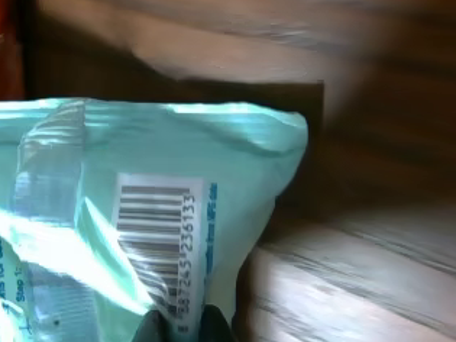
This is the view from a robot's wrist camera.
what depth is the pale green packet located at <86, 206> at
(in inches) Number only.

3.4

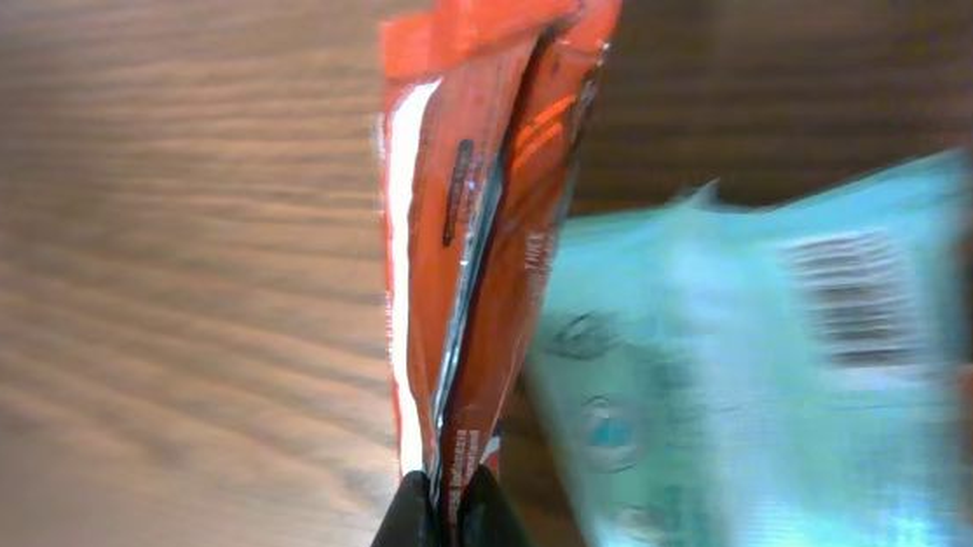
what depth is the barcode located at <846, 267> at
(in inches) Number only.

3.9

